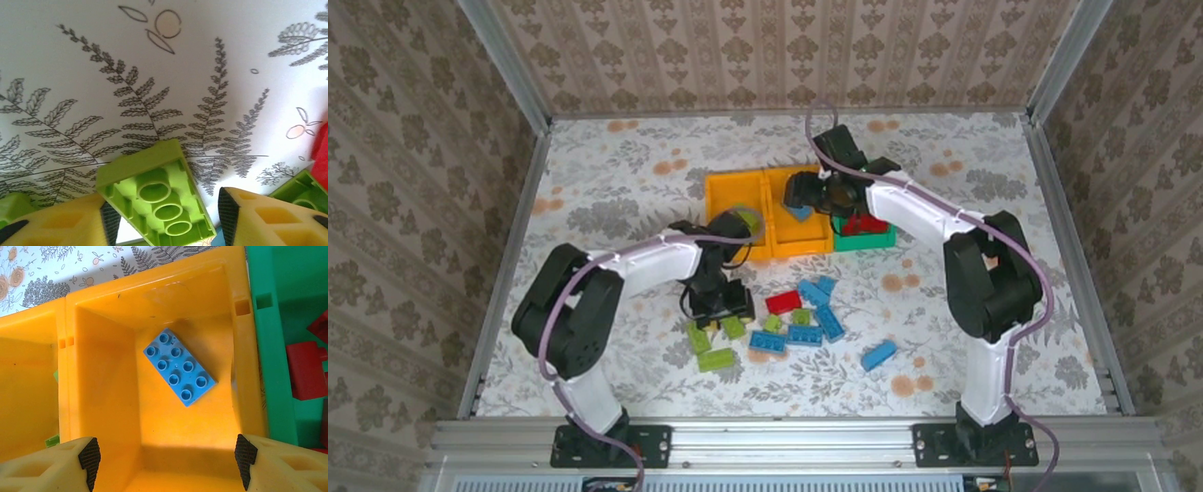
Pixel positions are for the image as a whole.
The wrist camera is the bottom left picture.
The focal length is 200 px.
Depth reading at the green bin at <267, 348>?
=> It's roughly 9.1 centimeters from the lens.
Tell me the distance from the viewpoint to the blue brick at <180, 367>.
=> Depth: 16.8 centimeters.
Are the gripper and the green bin at <267, 348> aligned to within 5 centimeters? Reply YES or NO.
=> NO
how much left or right till im lined up with the blue brick at <180, 367>
=> Roughly 1.2 centimeters to the right for the blue brick at <180, 367>.
